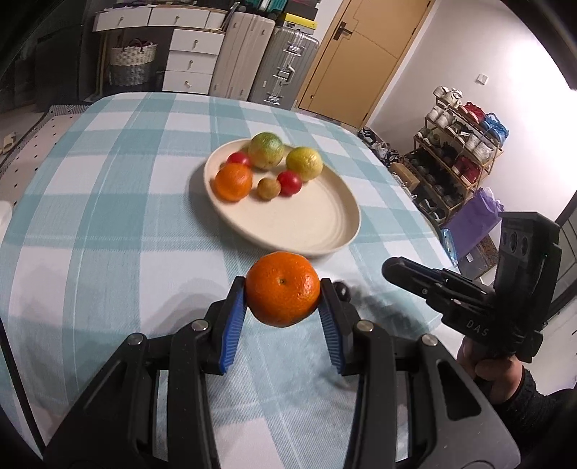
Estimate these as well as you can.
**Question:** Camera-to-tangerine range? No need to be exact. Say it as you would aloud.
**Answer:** Ten centimetres

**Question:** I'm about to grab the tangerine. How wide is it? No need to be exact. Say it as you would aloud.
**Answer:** Four centimetres

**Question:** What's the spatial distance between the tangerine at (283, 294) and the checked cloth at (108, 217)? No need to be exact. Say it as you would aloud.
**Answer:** Nineteen centimetres

